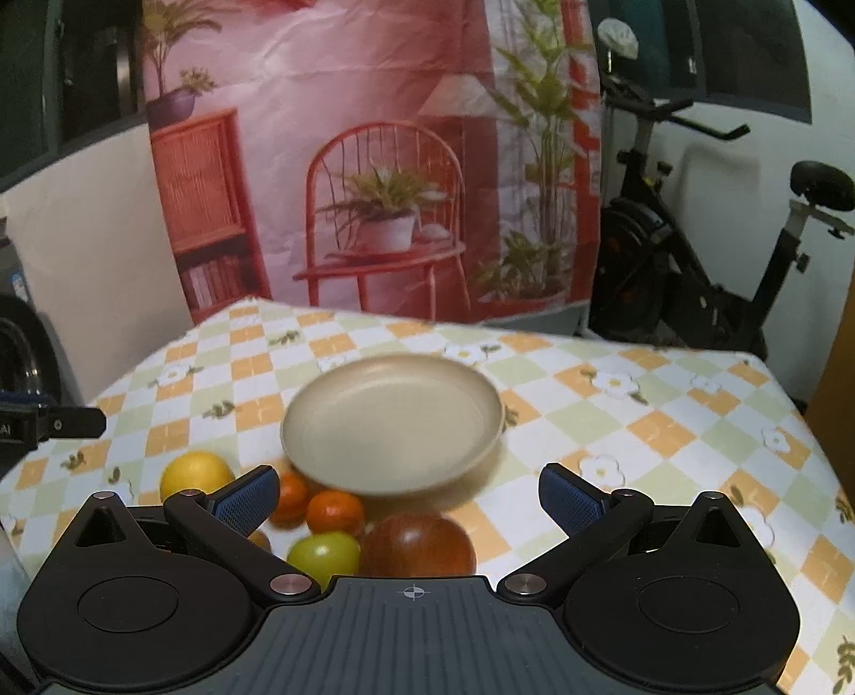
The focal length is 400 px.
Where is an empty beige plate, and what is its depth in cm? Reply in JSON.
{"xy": [393, 423], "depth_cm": 36.4}
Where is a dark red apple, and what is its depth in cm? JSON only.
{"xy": [420, 546], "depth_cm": 19.4}
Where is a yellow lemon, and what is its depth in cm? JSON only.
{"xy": [196, 475], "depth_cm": 26.0}
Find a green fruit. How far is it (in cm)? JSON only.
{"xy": [325, 556], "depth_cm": 20.7}
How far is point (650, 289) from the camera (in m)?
1.105
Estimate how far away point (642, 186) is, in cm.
100.6
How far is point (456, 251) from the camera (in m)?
1.040
